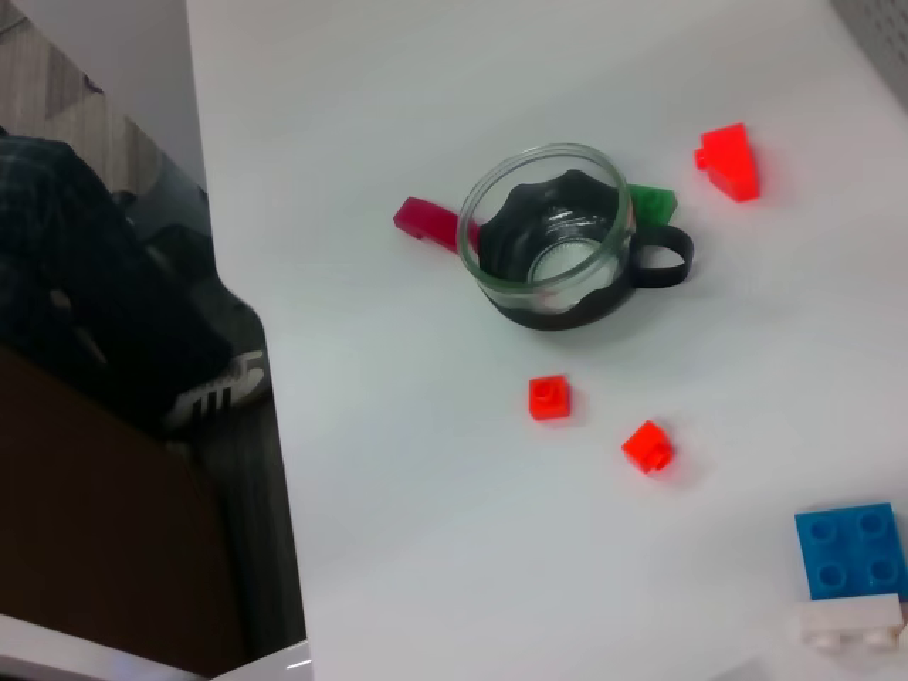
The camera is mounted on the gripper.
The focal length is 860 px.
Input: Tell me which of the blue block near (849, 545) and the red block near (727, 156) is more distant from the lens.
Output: red block
